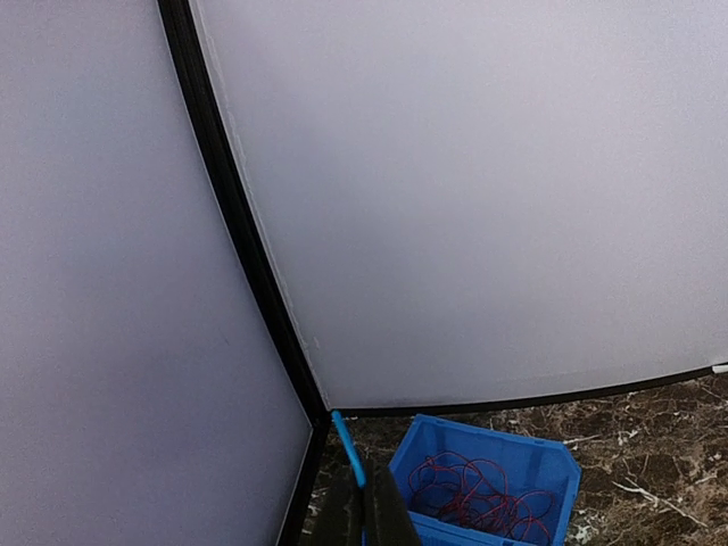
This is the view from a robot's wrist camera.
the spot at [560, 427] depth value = 21 inches
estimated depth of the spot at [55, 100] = 10 inches
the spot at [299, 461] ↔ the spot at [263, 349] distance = 9 inches
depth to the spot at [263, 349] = 23 inches
